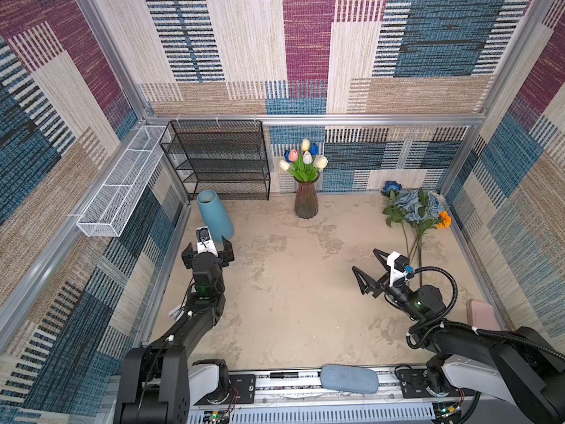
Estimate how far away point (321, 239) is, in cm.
107.9
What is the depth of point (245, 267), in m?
0.995
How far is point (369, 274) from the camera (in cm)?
72.0
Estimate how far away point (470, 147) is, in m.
1.073
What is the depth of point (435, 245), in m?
1.061
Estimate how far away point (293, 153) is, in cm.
92.7
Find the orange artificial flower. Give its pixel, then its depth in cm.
(446, 221), 109.8 cm
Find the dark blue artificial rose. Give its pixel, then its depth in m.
(390, 185), 1.210 m
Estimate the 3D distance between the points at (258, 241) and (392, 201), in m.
0.595
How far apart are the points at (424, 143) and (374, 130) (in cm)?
22.9
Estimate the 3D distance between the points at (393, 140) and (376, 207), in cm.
29.0
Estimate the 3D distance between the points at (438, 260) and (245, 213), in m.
0.803
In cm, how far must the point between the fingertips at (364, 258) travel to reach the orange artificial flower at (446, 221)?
52.6
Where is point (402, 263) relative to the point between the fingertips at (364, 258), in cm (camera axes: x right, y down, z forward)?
6.6, -0.6, -12.8
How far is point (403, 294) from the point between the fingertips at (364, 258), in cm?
14.4
